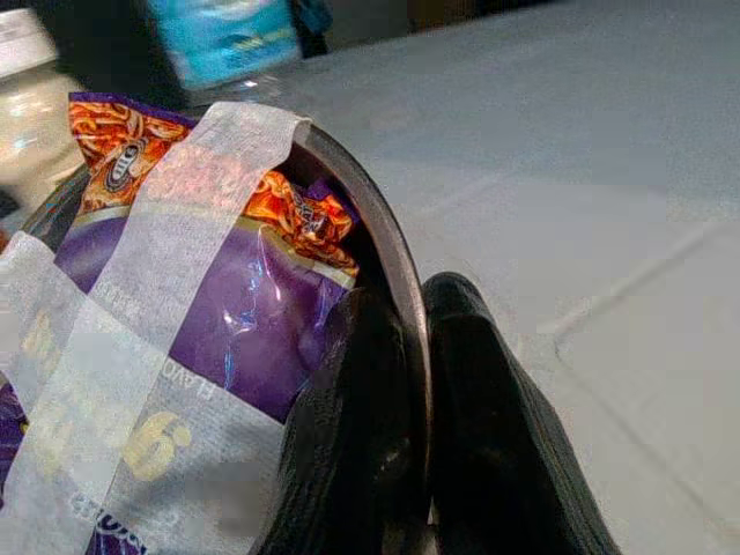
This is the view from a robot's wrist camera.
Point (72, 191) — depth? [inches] 5.9
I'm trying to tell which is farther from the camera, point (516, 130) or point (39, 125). point (516, 130)
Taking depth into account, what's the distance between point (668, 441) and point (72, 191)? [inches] 7.4
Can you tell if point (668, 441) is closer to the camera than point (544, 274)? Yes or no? yes
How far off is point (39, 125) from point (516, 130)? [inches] 10.0
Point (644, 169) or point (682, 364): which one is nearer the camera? point (682, 364)
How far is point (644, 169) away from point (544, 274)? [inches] 3.6
